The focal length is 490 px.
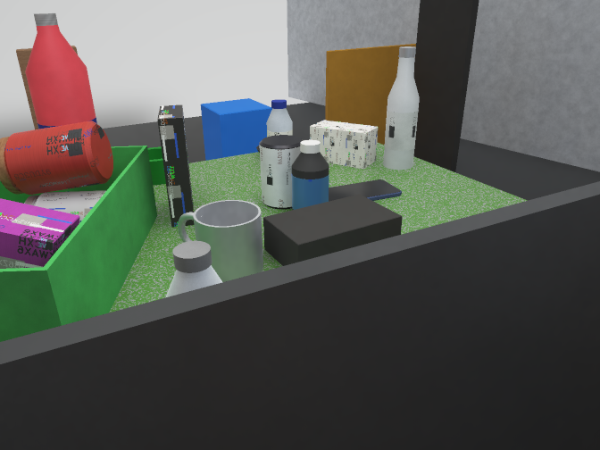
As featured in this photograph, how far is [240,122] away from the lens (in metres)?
2.296

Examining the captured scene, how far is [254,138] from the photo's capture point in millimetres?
2361

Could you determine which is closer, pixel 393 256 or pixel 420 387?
pixel 393 256

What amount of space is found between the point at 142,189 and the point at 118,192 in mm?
112

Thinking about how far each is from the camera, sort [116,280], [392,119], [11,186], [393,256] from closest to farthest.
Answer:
[393,256] → [116,280] → [11,186] → [392,119]

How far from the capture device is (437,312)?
0.390 metres

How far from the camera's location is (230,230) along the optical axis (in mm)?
572

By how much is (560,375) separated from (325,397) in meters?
0.310

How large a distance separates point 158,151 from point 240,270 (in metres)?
0.492

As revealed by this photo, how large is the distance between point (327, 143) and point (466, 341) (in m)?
0.660

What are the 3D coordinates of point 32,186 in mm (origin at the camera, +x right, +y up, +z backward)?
(-359, 52, -634)

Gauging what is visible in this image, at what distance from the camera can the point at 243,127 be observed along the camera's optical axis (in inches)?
91.01

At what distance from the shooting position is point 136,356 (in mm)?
272

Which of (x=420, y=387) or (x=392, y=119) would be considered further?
(x=392, y=119)

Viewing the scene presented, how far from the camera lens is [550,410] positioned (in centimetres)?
55.5

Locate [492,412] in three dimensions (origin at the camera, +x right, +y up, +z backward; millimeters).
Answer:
(191, -186, -494)

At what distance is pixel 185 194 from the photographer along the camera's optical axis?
0.737m
